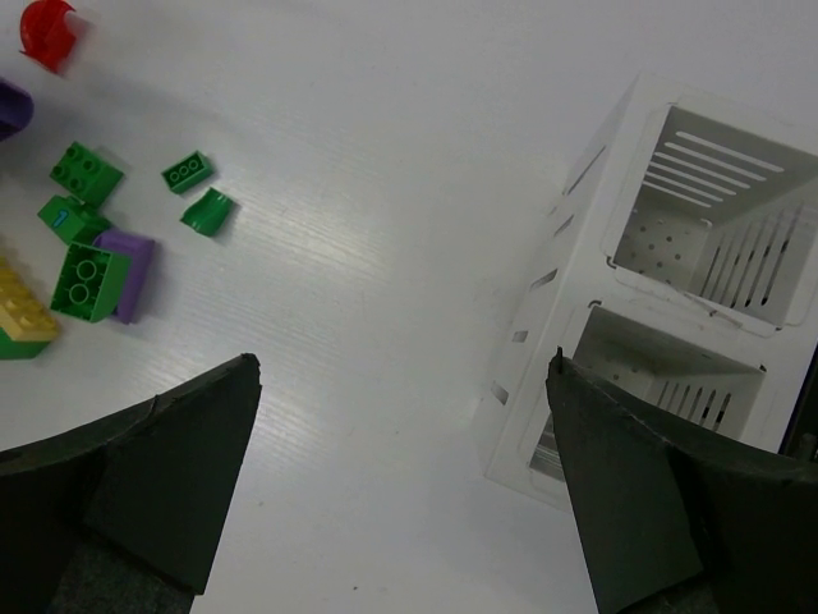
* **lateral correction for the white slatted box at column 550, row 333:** 2.4 in to the right
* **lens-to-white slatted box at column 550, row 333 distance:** 8.3 in
